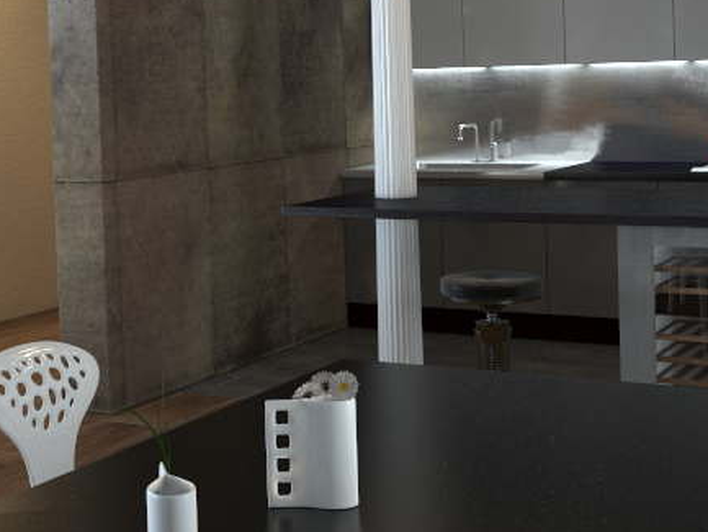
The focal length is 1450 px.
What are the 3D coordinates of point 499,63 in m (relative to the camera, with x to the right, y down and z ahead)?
(0.82, -1.15, 8.21)

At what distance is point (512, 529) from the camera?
244cm

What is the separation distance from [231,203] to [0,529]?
4816 mm

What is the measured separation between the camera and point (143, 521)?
2504 mm

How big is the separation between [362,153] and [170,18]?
2115 mm

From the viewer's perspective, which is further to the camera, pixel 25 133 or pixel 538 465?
pixel 25 133

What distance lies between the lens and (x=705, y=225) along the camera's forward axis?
513cm

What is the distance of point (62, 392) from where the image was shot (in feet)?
21.3

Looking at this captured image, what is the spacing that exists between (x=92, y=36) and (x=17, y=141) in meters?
2.82

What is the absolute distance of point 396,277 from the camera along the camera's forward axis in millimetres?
6149

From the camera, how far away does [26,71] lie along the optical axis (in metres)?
8.88

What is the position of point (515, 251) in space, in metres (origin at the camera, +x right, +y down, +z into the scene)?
(0.86, -0.08, 7.88)

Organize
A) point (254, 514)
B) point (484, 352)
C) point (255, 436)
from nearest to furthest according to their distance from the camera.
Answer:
1. point (254, 514)
2. point (255, 436)
3. point (484, 352)

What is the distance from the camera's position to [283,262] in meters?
7.72

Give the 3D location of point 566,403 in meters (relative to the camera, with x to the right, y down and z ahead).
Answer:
(0.47, 0.30, 3.30)

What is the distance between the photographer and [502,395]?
3.39 metres

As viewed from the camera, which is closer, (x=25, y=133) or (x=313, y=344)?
(x=313, y=344)

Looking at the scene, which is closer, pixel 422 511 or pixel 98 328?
pixel 422 511

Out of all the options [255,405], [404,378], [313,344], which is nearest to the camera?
[255,405]

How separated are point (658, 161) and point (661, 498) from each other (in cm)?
588

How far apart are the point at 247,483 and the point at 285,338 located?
5060mm

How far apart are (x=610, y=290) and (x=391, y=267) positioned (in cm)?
193

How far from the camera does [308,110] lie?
7908 millimetres
